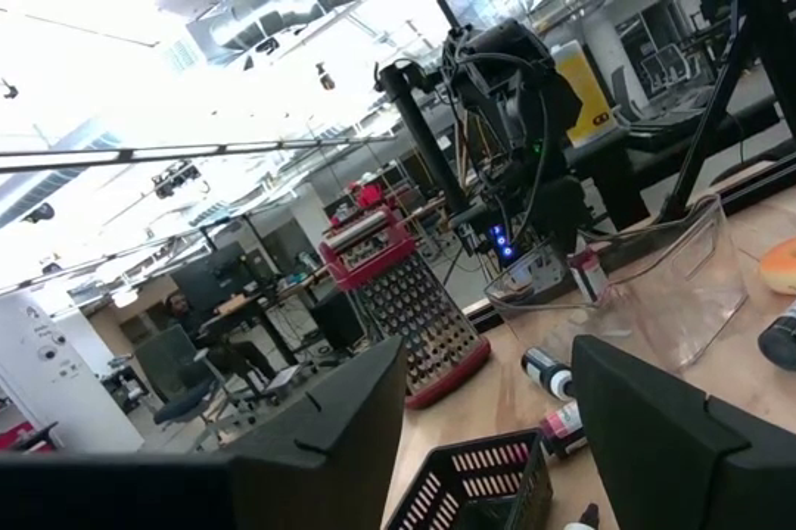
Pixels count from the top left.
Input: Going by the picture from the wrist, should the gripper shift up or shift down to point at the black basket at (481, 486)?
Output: down
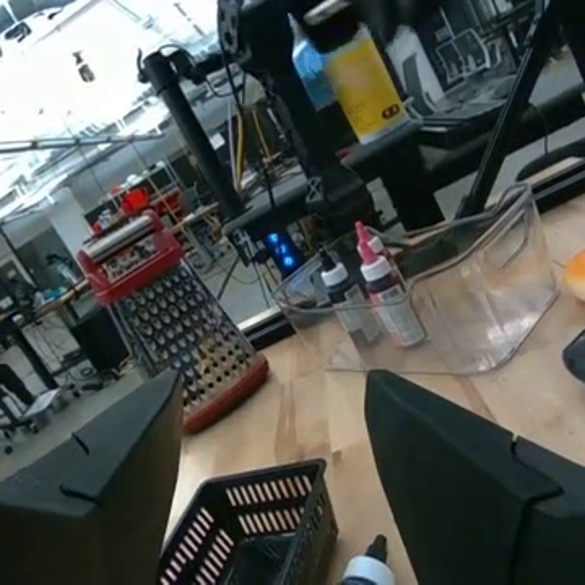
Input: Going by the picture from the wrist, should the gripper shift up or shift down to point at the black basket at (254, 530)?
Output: down
